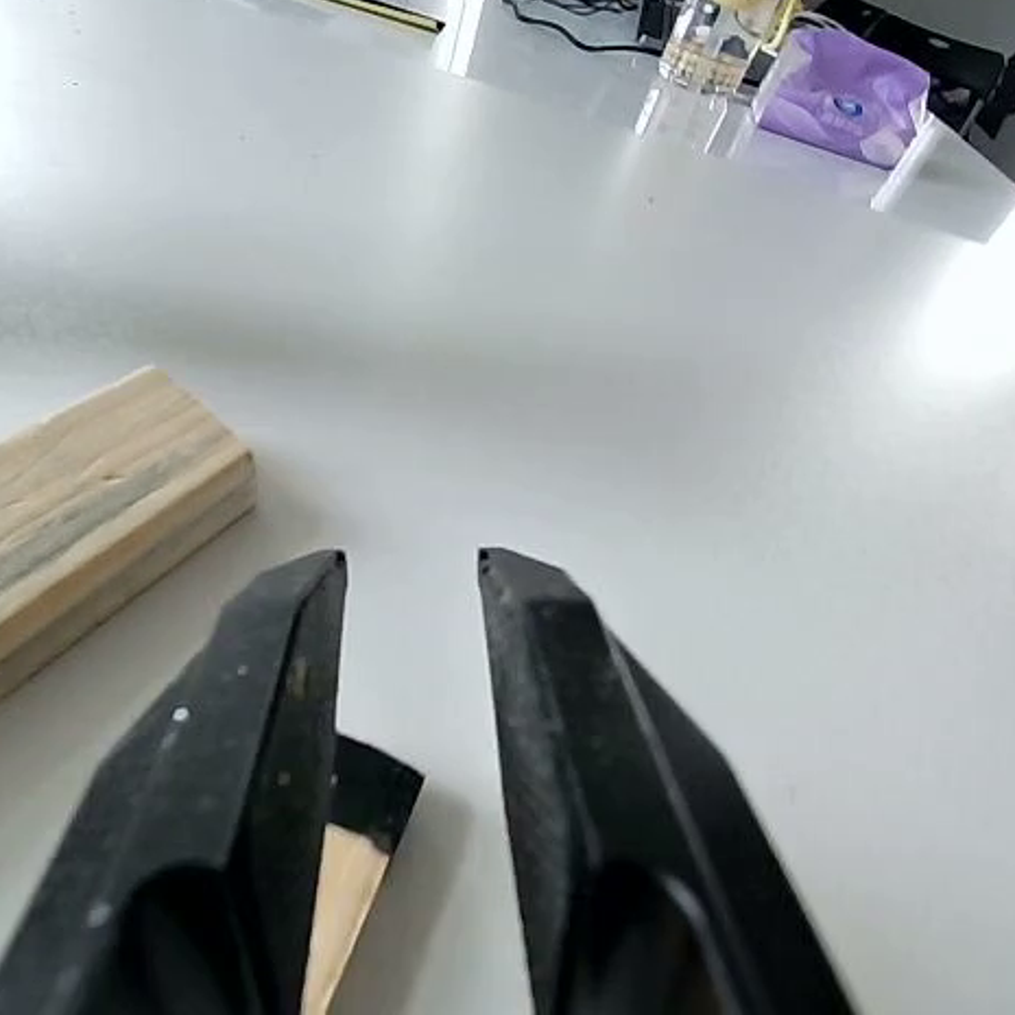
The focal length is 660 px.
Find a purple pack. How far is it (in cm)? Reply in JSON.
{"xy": [843, 97], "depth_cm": 52.5}
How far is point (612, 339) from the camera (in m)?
0.246
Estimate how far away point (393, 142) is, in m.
0.335
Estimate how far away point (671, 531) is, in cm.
18.1
